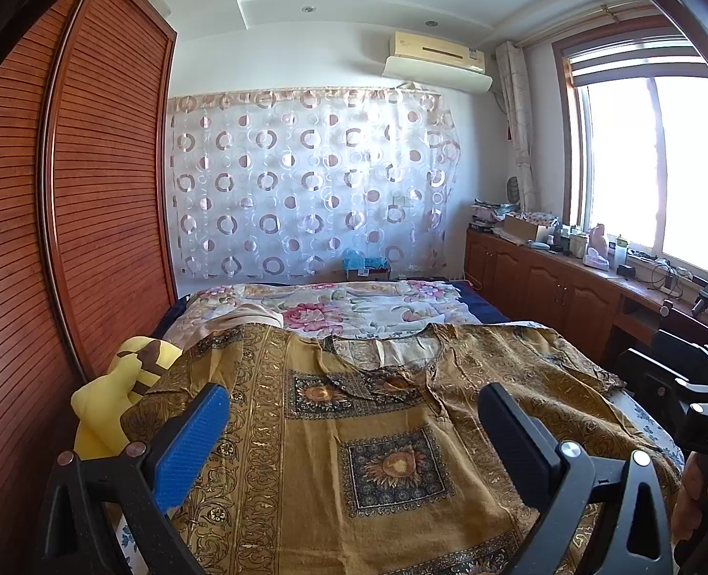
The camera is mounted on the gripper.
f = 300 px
Of pixel 584,283 and the spread shirt at 389,442, is the latter farther from the camera? Return a boolean.
Answer:
False
